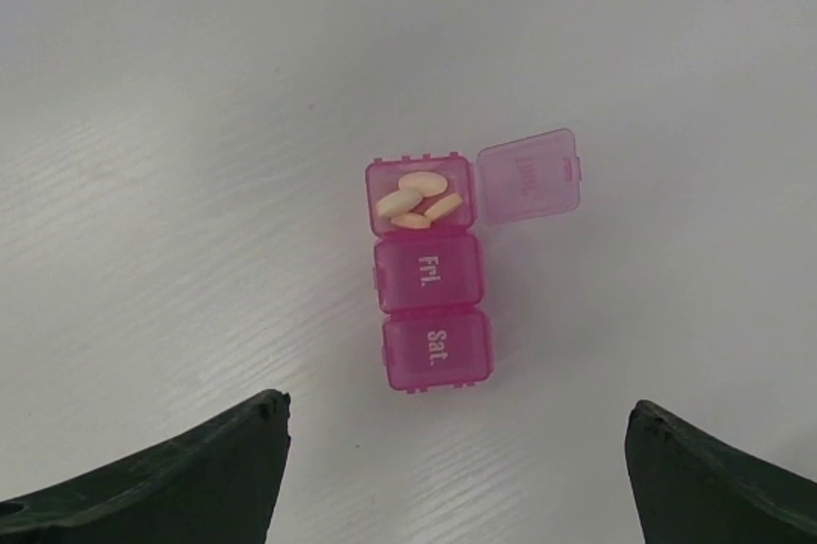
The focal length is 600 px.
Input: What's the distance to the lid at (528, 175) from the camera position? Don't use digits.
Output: twenty-one centimetres
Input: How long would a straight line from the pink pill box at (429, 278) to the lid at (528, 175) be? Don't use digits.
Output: five centimetres
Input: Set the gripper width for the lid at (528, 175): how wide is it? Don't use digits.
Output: four centimetres
